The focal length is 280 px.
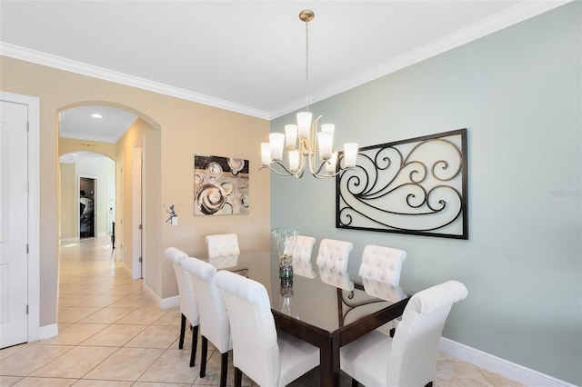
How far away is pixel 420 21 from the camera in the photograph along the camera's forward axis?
231cm

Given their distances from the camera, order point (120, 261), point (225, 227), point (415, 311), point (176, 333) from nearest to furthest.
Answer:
1. point (415, 311)
2. point (176, 333)
3. point (225, 227)
4. point (120, 261)

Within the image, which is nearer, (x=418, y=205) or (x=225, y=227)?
(x=418, y=205)

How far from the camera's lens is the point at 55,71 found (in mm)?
2902

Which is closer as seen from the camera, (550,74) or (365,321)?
(365,321)

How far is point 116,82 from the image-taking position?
326 cm

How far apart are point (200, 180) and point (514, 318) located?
365 centimetres

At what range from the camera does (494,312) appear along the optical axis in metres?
2.28

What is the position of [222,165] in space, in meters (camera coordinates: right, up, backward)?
(-1.01, 0.41, -4.14)

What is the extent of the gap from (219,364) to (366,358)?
4.37 feet

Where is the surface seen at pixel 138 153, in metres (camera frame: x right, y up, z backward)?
(-2.65, 0.69, -4.92)

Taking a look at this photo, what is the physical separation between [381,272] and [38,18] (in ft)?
11.5

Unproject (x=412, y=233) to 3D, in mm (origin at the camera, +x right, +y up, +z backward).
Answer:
(1196, -390, -2783)

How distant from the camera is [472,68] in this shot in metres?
2.43

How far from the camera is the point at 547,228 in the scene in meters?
2.03

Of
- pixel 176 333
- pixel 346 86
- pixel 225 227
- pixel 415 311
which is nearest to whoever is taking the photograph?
pixel 415 311

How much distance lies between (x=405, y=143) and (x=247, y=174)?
241 cm

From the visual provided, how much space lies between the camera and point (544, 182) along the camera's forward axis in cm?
205

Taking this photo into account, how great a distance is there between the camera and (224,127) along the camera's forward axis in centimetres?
419

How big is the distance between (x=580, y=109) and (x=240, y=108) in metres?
3.72

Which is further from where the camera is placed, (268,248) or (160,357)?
(268,248)

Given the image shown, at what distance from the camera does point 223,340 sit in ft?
6.44

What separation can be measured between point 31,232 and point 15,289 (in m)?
0.55
